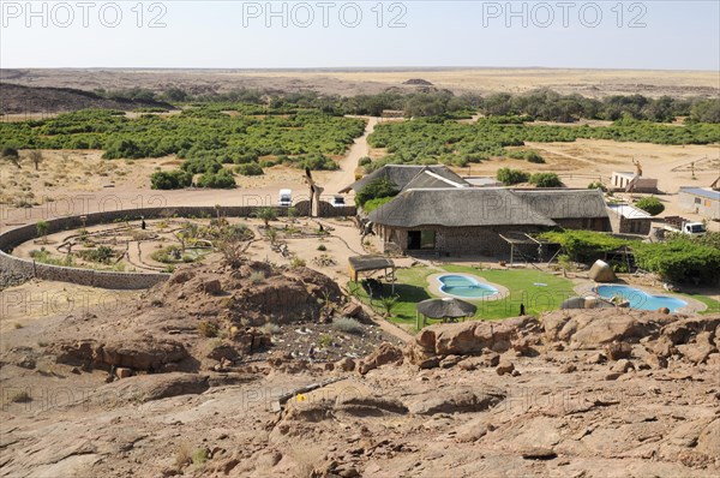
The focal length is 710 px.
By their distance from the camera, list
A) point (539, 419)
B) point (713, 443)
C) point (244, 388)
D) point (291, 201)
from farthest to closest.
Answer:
point (291, 201)
point (244, 388)
point (539, 419)
point (713, 443)

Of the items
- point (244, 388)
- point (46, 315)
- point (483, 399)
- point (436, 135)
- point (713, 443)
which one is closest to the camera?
point (713, 443)

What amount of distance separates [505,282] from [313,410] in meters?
15.6

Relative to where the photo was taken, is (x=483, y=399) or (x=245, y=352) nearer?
(x=483, y=399)

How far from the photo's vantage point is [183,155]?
5738 cm

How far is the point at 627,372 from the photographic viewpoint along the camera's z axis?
1166cm

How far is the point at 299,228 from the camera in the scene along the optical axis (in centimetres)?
3422

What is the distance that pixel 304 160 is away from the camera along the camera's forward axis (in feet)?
182

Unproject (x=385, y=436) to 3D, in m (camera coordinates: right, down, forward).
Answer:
(0.37, 2.85, 10.32)

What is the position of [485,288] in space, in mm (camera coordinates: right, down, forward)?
(4392, 1744, 25031)

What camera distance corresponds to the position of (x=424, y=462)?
8.82 metres

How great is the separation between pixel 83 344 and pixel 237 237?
48.7 ft

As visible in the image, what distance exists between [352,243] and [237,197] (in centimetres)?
1364

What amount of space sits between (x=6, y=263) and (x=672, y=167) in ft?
161

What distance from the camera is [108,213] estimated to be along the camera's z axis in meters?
35.2

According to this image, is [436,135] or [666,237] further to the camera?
[436,135]

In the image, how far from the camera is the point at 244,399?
45.1 feet

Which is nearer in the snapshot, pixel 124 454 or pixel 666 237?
pixel 124 454

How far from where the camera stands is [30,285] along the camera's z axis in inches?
971

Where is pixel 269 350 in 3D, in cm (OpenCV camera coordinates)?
(-233, 285, 1834)

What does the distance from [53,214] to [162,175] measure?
9.58m

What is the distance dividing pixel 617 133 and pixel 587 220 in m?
48.7

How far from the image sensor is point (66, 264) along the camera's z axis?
87.0ft
